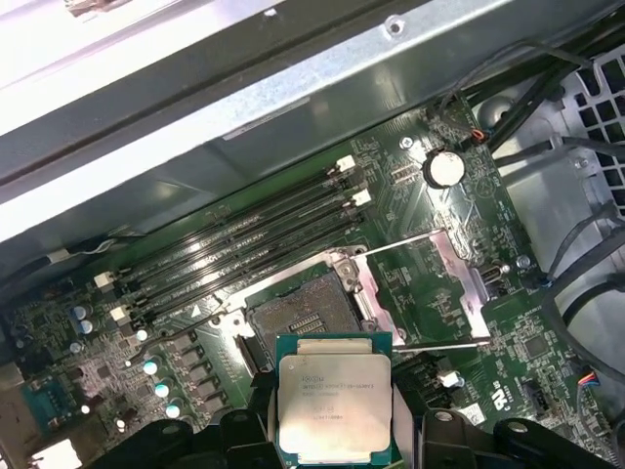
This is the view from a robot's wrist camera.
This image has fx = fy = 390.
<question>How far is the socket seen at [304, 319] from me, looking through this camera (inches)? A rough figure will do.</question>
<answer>9</answer>
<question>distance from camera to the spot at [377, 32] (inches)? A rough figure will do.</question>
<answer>3</answer>
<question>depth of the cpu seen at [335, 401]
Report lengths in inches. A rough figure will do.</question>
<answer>6</answer>
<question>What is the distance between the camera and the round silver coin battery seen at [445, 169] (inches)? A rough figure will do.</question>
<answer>9</answer>
